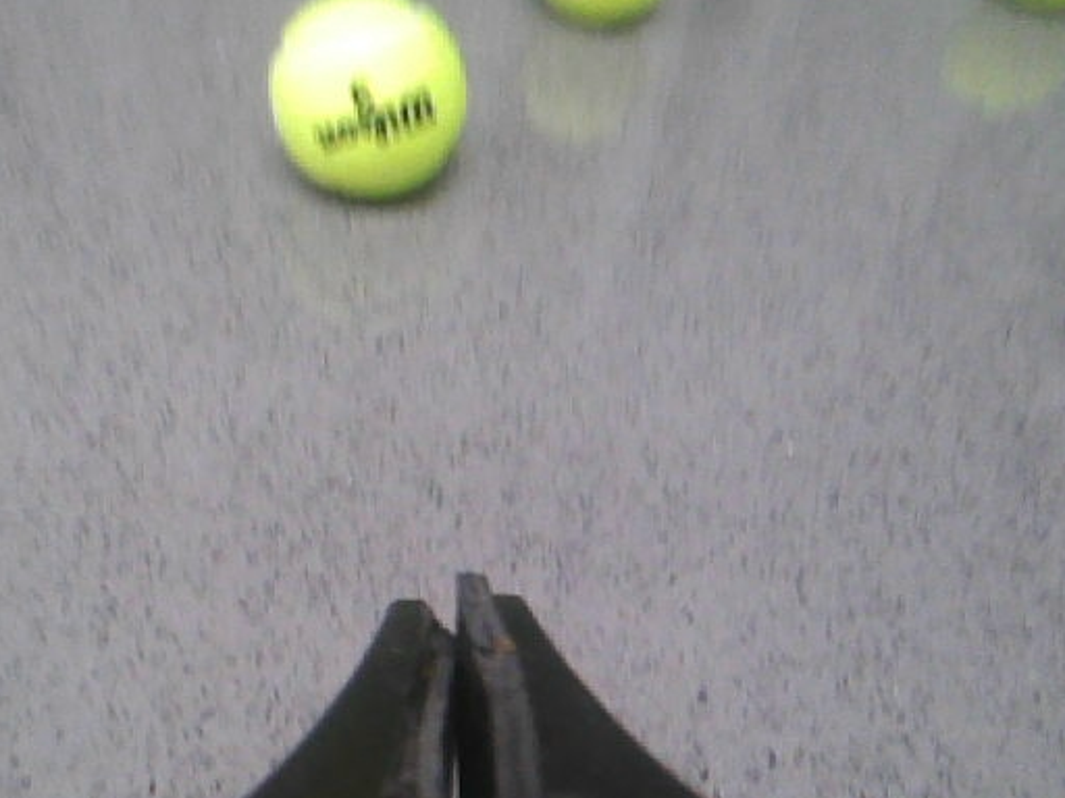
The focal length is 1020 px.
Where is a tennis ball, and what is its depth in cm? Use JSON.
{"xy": [369, 80], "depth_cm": 33.2}
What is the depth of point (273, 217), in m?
0.360
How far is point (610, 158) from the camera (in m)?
0.400
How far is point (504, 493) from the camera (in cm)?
27.9
